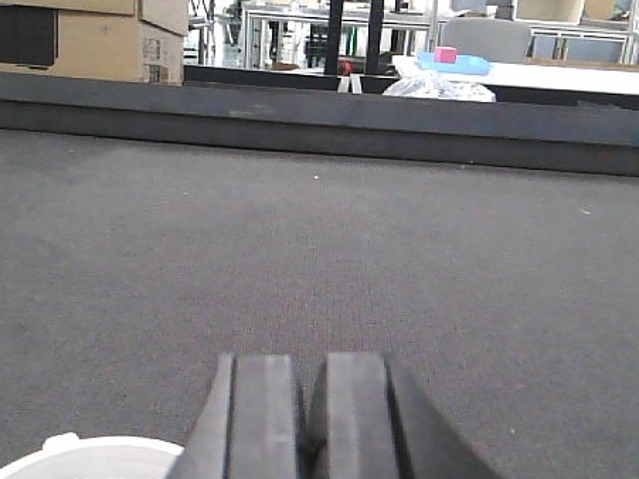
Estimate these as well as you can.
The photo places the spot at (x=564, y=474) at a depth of 37 cm.
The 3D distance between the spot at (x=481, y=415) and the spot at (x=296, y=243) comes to 27 cm.
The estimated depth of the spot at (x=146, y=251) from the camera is 59 cm.
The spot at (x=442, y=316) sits 52 cm from the camera.
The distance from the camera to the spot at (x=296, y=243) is 64 cm.
